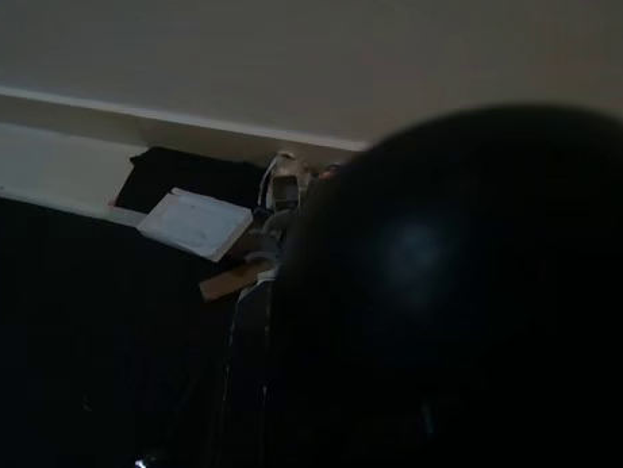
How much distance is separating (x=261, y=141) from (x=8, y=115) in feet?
1.489

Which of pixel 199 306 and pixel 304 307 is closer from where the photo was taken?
pixel 304 307

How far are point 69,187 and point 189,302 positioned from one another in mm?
287

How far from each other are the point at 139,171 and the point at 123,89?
12.4 centimetres

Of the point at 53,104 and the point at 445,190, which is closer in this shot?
the point at 445,190

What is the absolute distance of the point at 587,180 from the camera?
0.388ft

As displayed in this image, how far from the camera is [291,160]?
767mm

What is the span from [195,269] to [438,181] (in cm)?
65.2

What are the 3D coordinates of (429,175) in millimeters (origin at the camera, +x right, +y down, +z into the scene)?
(26, -13, 121)

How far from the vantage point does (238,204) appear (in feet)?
2.532

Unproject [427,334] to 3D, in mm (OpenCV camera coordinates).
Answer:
(18, 15, 85)

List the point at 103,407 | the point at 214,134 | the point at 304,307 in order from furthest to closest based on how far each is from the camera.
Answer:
the point at 214,134, the point at 103,407, the point at 304,307

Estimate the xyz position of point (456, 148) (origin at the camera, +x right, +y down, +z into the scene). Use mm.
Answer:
(34, -20, 128)

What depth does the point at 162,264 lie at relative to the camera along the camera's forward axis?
750 millimetres

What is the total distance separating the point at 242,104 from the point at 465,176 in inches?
25.39

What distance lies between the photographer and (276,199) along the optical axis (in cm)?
74.6

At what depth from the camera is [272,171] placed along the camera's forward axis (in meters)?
0.767

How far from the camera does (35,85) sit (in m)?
0.814

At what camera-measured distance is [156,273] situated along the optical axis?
2.439ft

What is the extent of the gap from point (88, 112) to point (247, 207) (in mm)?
296

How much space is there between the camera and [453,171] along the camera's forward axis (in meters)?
0.121

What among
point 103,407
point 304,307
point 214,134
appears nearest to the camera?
point 304,307
